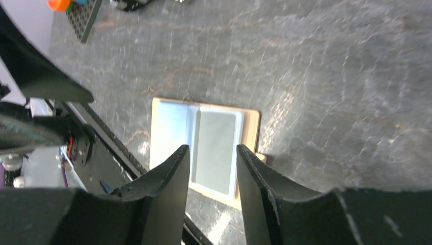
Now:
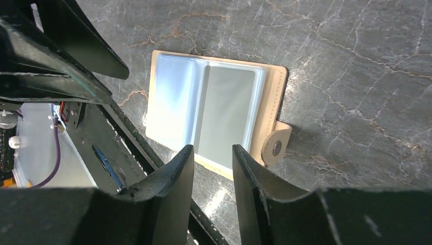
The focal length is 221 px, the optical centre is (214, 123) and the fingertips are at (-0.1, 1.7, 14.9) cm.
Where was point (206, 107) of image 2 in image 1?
[200, 144]
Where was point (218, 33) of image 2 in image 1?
[205, 85]
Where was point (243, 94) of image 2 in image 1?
[227, 133]
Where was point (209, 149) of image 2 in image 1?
[205, 178]
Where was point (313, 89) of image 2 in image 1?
[280, 127]
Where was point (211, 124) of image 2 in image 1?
[204, 158]
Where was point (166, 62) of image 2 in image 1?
[164, 107]
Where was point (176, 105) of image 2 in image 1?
[174, 142]
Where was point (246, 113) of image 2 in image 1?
[232, 148]
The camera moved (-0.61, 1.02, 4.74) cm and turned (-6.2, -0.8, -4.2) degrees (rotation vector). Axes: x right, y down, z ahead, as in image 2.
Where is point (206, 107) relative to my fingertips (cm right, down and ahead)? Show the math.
Same point in image 1: (200, 144)
Lens distortion: small
With the camera's turn undone = (200, 144) rotated by (6.2, 0.8, 4.2) degrees = (203, 119)
Parallax in y = 119 - 107 = 12 px
Pixels from centre = 119 - 123 = -4 px
Depth = (focal length * move down - pixels from centre * move ahead) / parallax = (221 * 1.02 - (-4) * 4.74) / 12 = (225.42 - (-18.96)) / 12 = 244.38 / 12 = 20.4 cm
Right of the camera = (x - centre x) * depth / focal length = (206 - 214) * 20.4 / 221 = -0.7 cm
Down from the camera = (y - centre y) * depth / focal length = (107 - 123) * 20.4 / 221 = -1.5 cm
Offset = (right, down, depth) - fingertips = (-0.7, -1.5, 20.4) - (-0.1, 1.7, 14.9) = (-0.6, -3.2, 5.5) cm
If I closed now, would that point be between the fingertips? no
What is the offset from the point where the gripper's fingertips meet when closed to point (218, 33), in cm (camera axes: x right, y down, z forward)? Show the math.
Same point in image 1: (205, 85)
Lens distortion: small
With the camera's turn undone = (205, 85) rotated by (6.2, 0.8, 4.2) degrees = (212, 59)
Parallax in y = 59 - 33 = 26 px
Pixels from centre = 59 - 123 = -64 px
Depth = (focal length * move down - pixels from centre * move ahead) / parallax = (221 * 1.02 - (-64) * 4.74) / 26 = (225.42 - (-303.36)) / 26 = 528.78 / 26 = 20.3 cm
Right of the camera = (x - centre x) * depth / focal length = (218 - 214) * 20.3 / 221 = 0.4 cm
Down from the camera = (y - centre y) * depth / focal length = (33 - 123) * 20.3 / 221 = -8.3 cm
Offset = (right, down, depth) - fingertips = (0.4, -8.3, 20.3) - (-0.1, 1.7, 14.9) = (0.5, -10.0, 5.4) cm
If I closed now, would that point be between the fingertips? no
